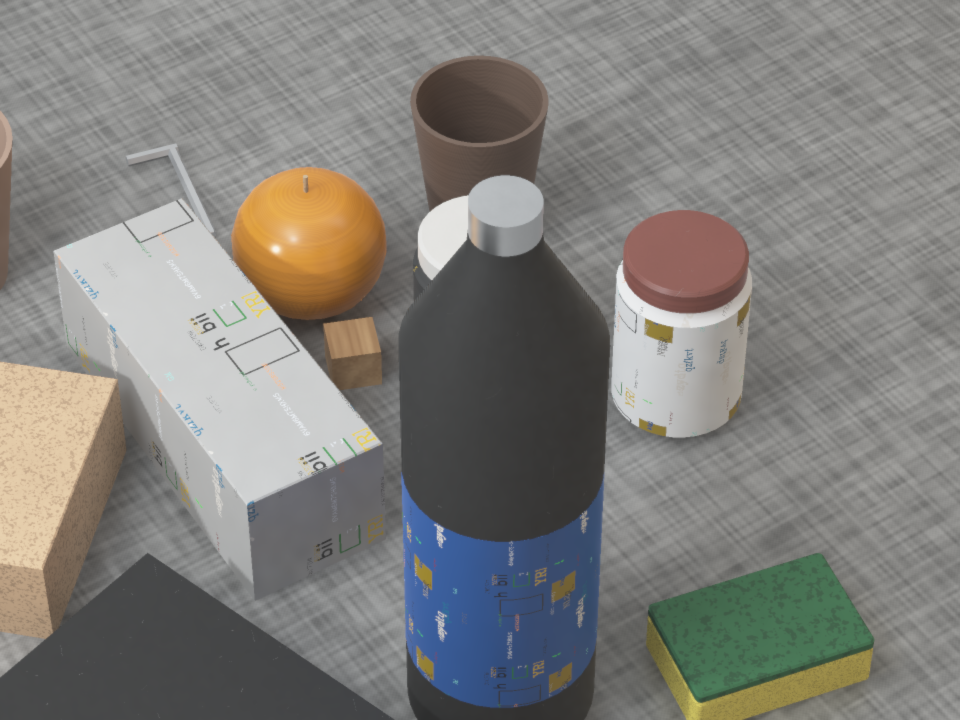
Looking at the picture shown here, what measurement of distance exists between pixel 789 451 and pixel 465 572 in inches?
11.09

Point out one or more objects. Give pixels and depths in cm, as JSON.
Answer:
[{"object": "cup", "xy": [477, 117], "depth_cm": 160.9}, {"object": "sponge", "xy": [759, 641], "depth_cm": 139.3}]

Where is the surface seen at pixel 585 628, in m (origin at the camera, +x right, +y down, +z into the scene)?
(0.047, 0.120, 1.346)

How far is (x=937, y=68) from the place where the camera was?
1721 millimetres

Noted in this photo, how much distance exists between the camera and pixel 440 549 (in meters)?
1.29

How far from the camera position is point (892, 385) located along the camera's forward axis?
1.55 meters

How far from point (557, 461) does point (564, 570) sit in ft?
0.24

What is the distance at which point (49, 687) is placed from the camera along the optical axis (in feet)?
4.49

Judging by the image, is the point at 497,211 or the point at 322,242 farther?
the point at 322,242

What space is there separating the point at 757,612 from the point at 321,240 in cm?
30.2

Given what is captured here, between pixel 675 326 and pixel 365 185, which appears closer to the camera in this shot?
pixel 675 326

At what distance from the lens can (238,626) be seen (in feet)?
4.57

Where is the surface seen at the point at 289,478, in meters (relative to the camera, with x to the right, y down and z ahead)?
(-0.089, 0.056, 1.407)

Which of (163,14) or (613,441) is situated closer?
(613,441)

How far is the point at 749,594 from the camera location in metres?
1.41

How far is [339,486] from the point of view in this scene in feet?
4.68

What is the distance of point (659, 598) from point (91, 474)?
0.922 feet

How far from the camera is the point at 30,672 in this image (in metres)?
1.38
